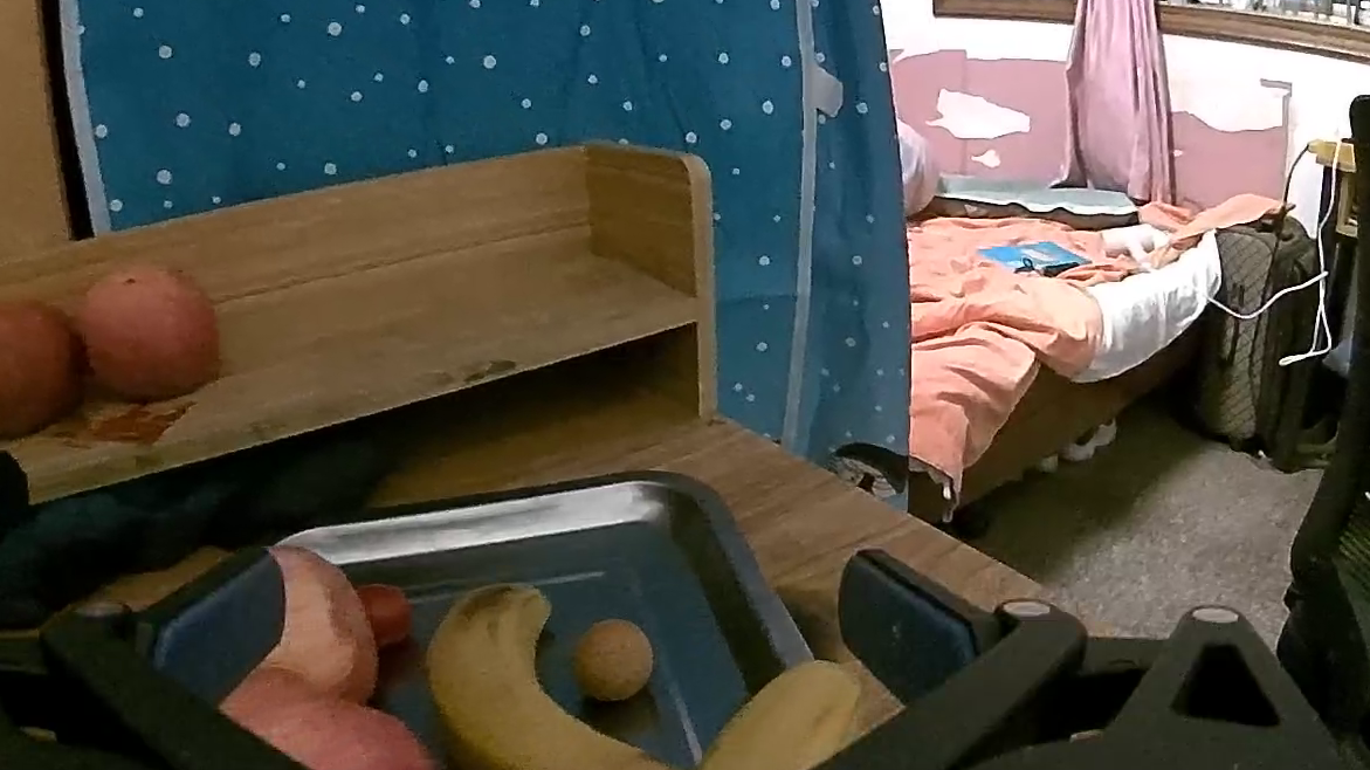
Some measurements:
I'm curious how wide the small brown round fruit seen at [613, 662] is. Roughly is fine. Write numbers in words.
twenty-six millimetres

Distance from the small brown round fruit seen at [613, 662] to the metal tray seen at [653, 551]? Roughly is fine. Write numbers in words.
eighty-five millimetres

